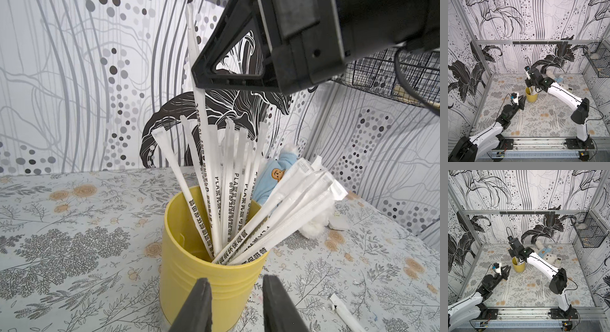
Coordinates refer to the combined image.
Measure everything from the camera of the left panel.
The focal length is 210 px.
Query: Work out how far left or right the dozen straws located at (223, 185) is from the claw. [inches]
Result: 0.5 in left
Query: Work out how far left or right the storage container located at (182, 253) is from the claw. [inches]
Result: 1.7 in left
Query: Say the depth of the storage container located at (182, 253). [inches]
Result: ~6.8 in
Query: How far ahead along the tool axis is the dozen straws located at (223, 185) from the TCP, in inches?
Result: ~6.3 in
